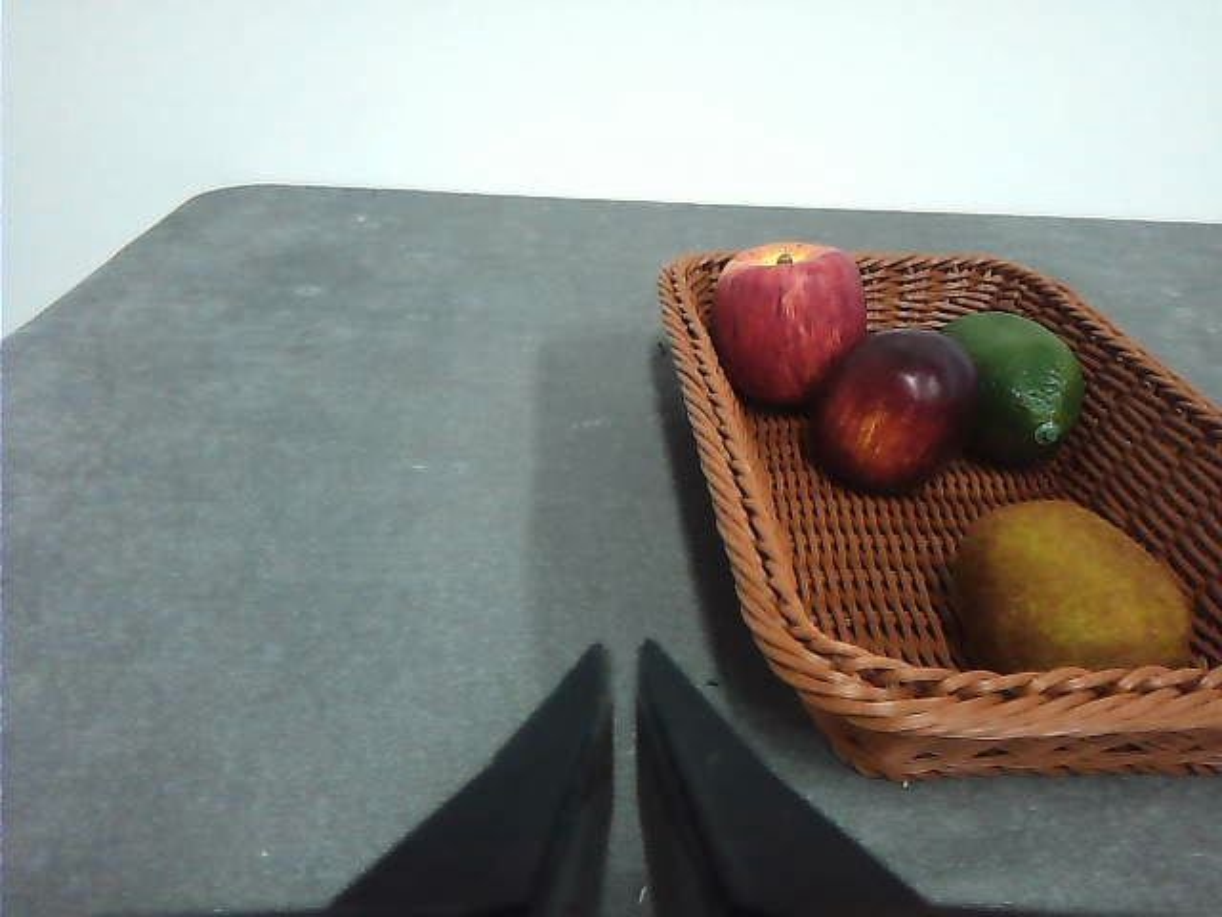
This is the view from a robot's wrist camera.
Input: Quick one: is the dark red fruit at 896,405 under 10 cm wide?
Output: yes
Input: Now find how far the golden fruit at 1068,587 is from the wicker basket at 869,669.
Output: roughly 7.9 cm
Input: How far is the wicker basket at 869,669 from where the picture was taken?
Output: roughly 20.2 cm
Input: Give the depth of the golden fruit at 1068,587 relative to the camera.
Output: roughly 24.3 cm
